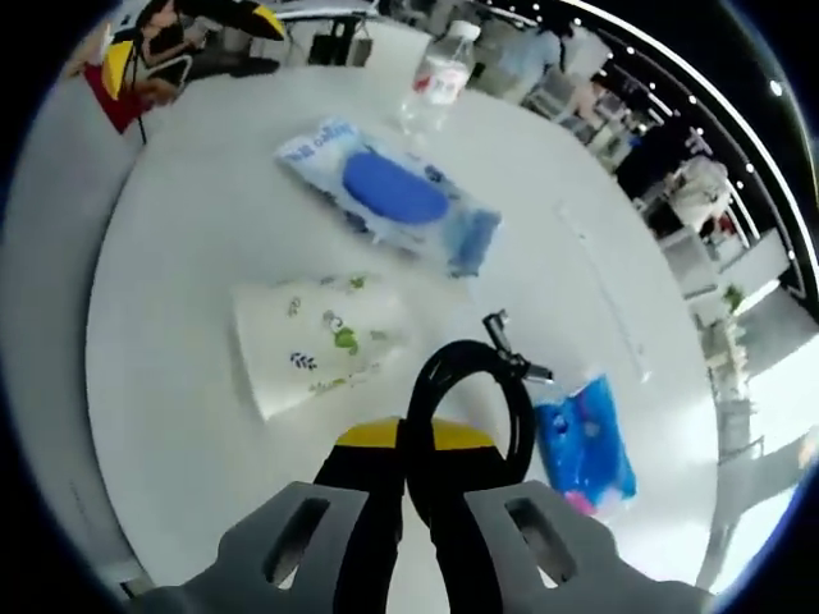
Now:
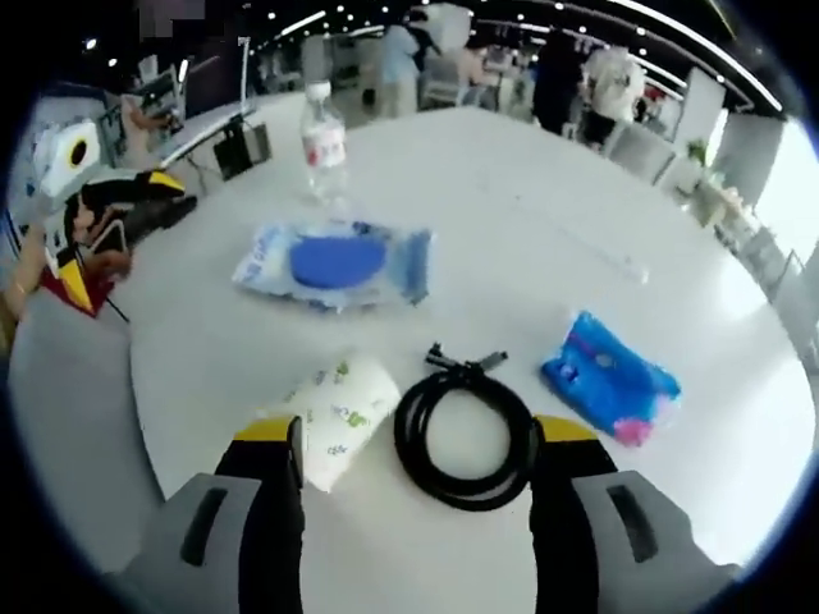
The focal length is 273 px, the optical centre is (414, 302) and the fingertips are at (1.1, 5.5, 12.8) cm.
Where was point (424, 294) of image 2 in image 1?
[472, 273]
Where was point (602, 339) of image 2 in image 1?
[604, 410]
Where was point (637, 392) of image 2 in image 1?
[601, 472]
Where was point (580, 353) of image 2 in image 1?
[576, 411]
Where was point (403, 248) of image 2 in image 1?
[466, 218]
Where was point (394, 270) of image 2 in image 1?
[449, 232]
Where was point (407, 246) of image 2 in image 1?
[471, 218]
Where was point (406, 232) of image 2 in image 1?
[475, 203]
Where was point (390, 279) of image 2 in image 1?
[442, 238]
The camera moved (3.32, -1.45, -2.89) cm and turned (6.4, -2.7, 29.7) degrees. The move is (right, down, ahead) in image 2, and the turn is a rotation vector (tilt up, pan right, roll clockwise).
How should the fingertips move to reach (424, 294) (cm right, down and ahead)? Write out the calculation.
Same point in image 1: (472, 273)
Lens distortion: small
Corrected for the turn = (472, 273) rotated by (-6.4, 2.7, -29.7) degrees = (470, 274)
Shift in x = 470 - 424 = 46 px
Pixels from centre = 470 - 414 = 56 px
Depth = (focal length · move right - pixels from centre · move ahead) / shift = (273 · 3.32 - 56 · (-2.89)) / 46 = (906.36 - (-161.84)) / 46 = 1068.2 / 46 = 23.2 cm
Right of the camera = (x - centre x) · depth / focal length = (424 - 414) · 23.2 / 273 = 0.8 cm
Down from the camera = (y - centre y) · depth / focal length = (294 - 302) · 23.2 / 273 = -0.7 cm
From the fingertips = (right, down, depth) - fingertips = (0.8, -0.7, 23.2) - (1.1, 5.5, 12.8) = (-0.3, -6.2, 10.4) cm
Is that point where the fingertips would close? no
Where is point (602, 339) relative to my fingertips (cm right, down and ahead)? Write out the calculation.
Same point in image 1: (604, 410)
Lens distortion: too large to triangulate
Depth ≈ 18.4 cm
Right of the camera ≈ 15.4 cm
Down from the camera ≈ 3.1 cm
From the fingertips = (right, down, depth) - fingertips = (15.4, 3.1, 18.4) - (1.1, 5.5, 12.8) = (14.3, -2.4, 5.6) cm
Is that point where the fingertips would close? no
